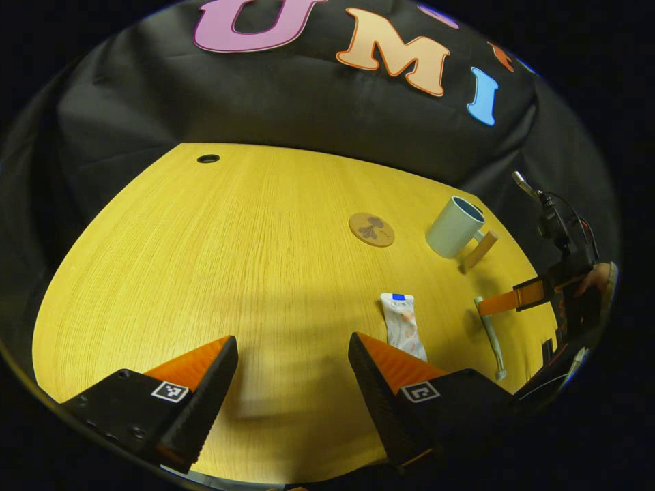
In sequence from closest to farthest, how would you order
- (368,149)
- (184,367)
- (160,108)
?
(184,367) → (160,108) → (368,149)

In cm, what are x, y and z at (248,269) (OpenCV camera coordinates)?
(-8.7, 3.0, 22.8)

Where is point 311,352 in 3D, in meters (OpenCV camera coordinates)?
(-0.012, 0.112, 0.179)

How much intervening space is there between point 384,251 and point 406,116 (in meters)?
0.49

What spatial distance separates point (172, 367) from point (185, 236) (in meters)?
0.21

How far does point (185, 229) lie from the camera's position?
0.24 m

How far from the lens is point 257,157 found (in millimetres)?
455

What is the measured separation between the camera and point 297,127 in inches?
19.72

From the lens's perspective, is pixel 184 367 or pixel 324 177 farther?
pixel 324 177

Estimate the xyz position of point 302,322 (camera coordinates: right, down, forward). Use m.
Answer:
(-0.023, 0.085, 0.200)

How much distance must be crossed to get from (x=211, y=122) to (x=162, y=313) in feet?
1.77

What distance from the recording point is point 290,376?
0.16 meters

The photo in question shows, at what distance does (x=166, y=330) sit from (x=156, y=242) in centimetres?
13.4

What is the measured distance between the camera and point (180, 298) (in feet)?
0.58

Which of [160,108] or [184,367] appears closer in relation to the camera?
[184,367]

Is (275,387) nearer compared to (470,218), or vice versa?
(275,387)

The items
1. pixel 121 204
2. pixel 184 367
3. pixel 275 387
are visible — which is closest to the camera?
pixel 184 367

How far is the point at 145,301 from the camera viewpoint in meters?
0.16

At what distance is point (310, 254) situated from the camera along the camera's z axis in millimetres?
270

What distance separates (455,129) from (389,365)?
2.558 feet

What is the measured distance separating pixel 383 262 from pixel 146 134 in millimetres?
666

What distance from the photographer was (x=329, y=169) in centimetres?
49.4

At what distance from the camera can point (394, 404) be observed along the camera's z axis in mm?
67
